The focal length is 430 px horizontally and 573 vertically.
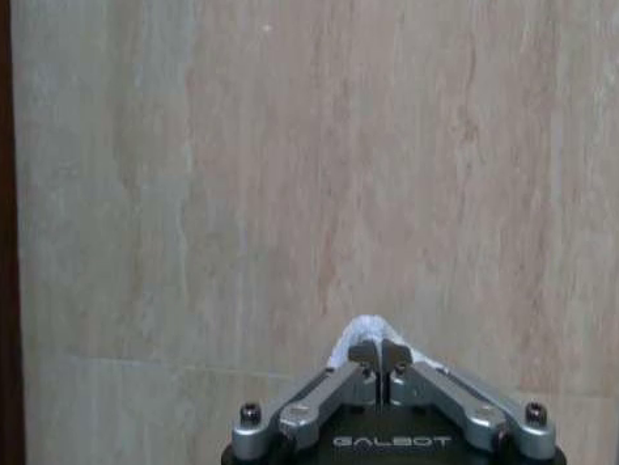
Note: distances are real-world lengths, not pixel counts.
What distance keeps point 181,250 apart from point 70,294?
9.8cm

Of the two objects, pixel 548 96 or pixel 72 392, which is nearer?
pixel 548 96

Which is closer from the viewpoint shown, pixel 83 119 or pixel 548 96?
pixel 548 96

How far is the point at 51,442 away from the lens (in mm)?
387

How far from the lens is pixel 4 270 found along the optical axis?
0.359 metres

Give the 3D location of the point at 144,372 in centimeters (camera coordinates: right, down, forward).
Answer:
(-13.5, 8.7, 37.0)

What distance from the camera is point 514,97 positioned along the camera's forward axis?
0.310 metres

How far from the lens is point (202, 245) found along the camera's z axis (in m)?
0.352

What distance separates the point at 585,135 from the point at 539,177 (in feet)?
0.141

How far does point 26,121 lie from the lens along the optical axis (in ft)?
1.174

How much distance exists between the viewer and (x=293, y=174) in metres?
0.337

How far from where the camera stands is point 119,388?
37.4cm

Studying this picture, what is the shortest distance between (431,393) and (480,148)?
0.695 feet

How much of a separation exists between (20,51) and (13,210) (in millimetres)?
93

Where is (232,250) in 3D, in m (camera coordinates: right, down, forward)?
(-0.061, 0.011, 0.349)

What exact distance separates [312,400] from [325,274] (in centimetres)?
20.2

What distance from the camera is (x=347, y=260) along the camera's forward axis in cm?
33.9

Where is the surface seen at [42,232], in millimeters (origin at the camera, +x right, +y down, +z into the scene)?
(-214, 0, 367)

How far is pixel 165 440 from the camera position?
0.375 m

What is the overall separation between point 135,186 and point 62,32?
104 mm
